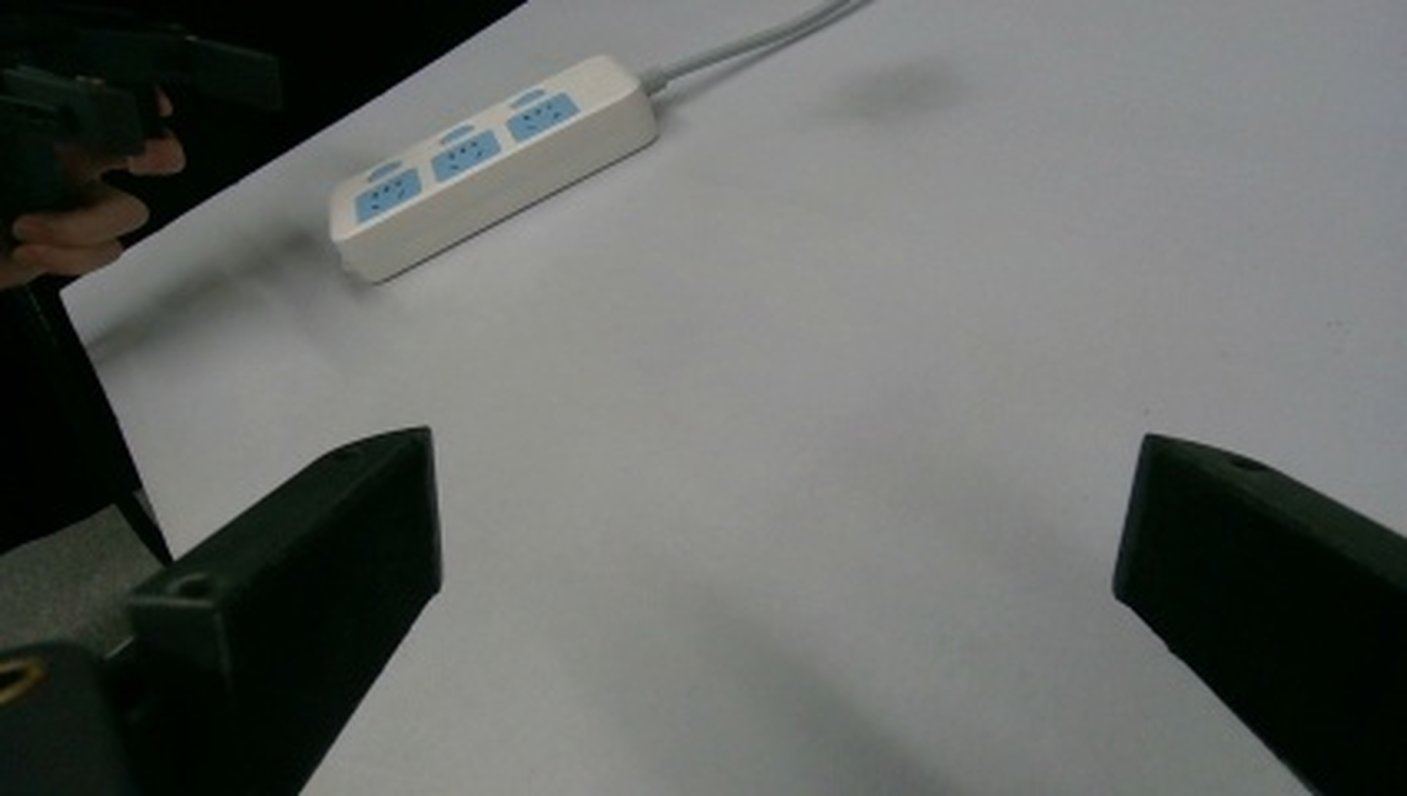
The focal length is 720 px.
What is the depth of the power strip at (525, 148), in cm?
33.1
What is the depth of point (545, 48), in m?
0.477
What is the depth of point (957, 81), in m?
0.299
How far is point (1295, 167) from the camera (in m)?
0.213
